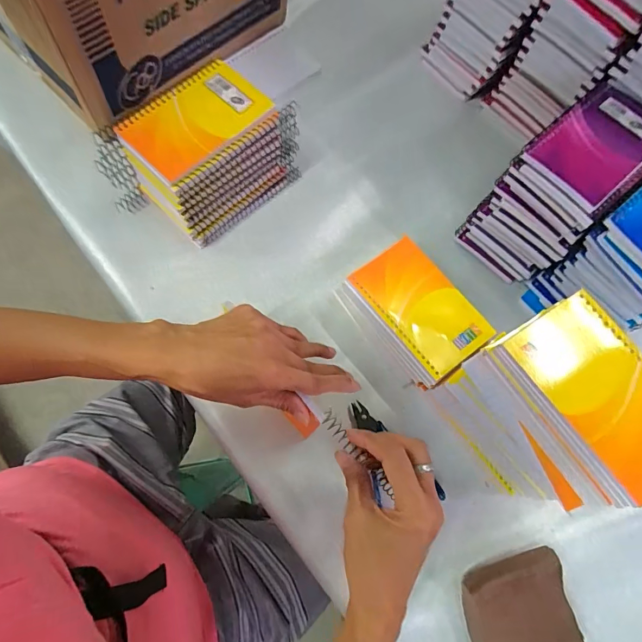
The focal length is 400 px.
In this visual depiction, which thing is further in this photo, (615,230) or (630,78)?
(630,78)

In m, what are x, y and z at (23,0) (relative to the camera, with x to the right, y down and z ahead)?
(-0.265, -0.277, 0.376)

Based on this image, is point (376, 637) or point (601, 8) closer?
point (376, 637)

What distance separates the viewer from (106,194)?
0.432 m

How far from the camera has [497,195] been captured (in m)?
0.440

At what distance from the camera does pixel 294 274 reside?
449 mm

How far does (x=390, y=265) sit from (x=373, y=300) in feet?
0.124

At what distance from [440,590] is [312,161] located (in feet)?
1.574

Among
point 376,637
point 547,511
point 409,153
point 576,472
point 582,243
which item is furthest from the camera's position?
point 409,153

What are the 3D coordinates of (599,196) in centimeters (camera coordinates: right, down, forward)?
(24.7, -10.6, 40.4)

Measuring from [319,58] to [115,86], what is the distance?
0.901ft

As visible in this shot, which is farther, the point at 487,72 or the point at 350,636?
the point at 487,72

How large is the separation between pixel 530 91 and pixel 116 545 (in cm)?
68.6

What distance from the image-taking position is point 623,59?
440 mm

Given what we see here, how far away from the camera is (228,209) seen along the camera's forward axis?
1.466 ft

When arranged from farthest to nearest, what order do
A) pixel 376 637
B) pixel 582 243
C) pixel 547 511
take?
pixel 582 243 → pixel 547 511 → pixel 376 637

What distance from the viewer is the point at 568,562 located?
364mm

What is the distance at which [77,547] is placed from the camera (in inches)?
12.59

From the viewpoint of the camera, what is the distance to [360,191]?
51.7 cm

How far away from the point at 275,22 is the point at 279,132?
24.5 cm

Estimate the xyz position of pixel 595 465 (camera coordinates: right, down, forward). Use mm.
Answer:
(179, 99, 271)

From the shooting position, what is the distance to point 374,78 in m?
0.590

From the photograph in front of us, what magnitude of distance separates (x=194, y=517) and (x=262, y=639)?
0.165 meters
